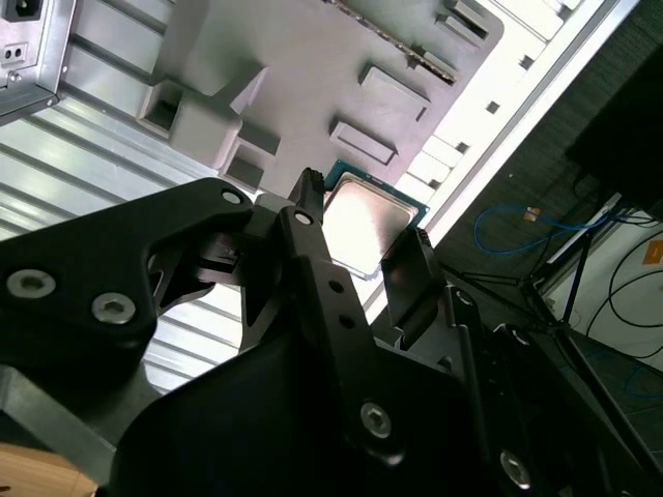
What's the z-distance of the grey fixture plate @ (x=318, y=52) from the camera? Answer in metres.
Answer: 0.31 m
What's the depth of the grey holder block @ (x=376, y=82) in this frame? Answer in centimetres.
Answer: 31 cm
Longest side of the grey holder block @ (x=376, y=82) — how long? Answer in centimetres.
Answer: 6 cm
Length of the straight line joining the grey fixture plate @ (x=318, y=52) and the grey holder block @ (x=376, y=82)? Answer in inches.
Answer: 2 in
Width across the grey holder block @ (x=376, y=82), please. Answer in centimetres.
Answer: 2 cm
